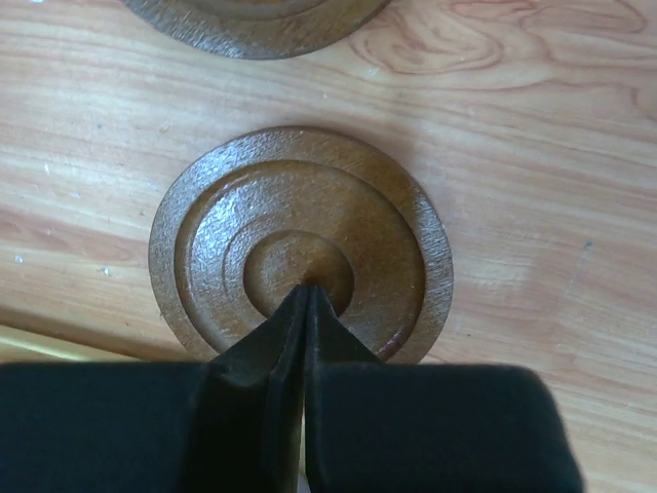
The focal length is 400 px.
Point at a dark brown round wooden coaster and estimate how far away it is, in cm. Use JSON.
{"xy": [285, 207], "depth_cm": 13.9}
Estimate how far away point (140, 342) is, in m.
0.177
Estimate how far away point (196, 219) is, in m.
0.144
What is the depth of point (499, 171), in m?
0.130
